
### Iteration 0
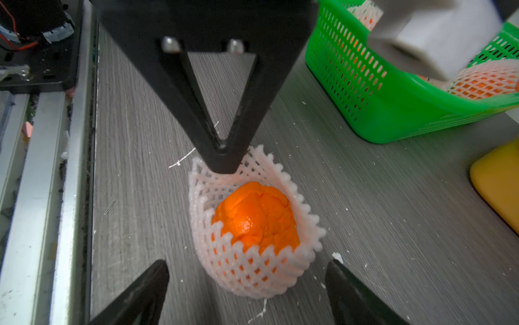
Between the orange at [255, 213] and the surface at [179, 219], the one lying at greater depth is the surface at [179, 219].
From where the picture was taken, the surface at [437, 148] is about 26.6 centimeters away.

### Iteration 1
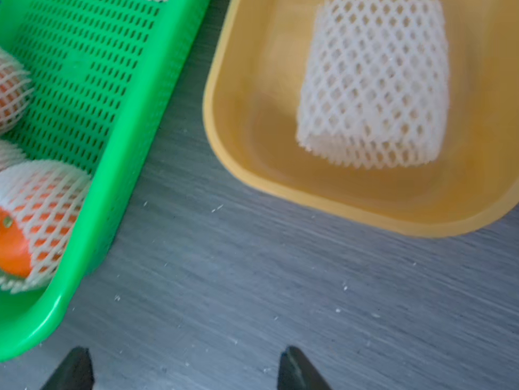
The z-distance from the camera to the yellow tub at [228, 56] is 21.7 centimeters.
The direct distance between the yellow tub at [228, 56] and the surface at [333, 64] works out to 6.5 centimeters.
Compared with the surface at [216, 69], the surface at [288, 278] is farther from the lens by 4.9 centimeters.

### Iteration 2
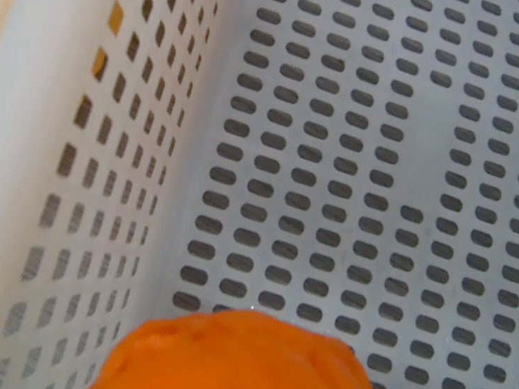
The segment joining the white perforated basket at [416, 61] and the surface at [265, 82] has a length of 6.7 centimeters.

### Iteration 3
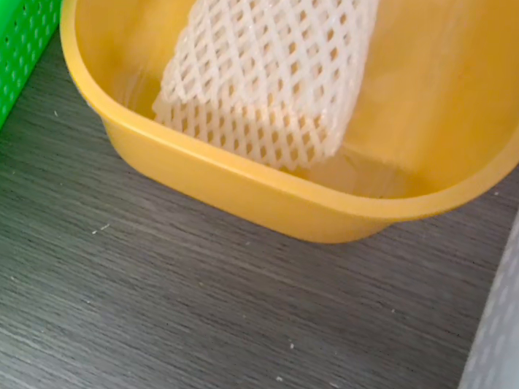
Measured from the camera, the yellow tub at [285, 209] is 18.9 centimeters away.

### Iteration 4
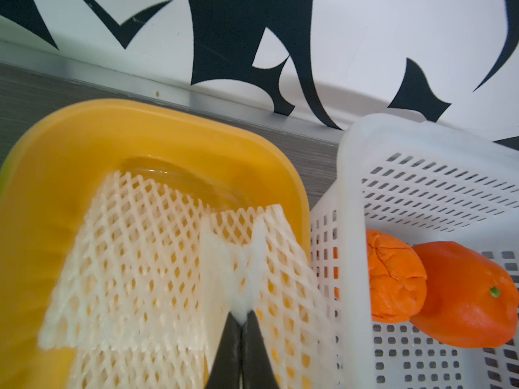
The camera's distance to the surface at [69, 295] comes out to 10.7 centimeters.
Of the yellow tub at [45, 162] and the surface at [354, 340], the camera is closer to the surface at [354, 340].
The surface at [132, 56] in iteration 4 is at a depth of 19.7 centimeters.
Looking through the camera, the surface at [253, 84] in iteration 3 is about 21.2 centimeters away.
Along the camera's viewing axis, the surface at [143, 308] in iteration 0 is 7.0 centimeters out.
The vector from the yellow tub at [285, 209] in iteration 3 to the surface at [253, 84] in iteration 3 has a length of 5.2 centimeters.
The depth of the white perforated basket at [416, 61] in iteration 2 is 20.5 centimeters.
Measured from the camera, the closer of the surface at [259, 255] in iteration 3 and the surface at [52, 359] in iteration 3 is the surface at [52, 359] in iteration 3.
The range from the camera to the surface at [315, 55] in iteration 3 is 21.4 centimeters.
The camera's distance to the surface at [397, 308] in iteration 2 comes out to 19.9 centimeters.
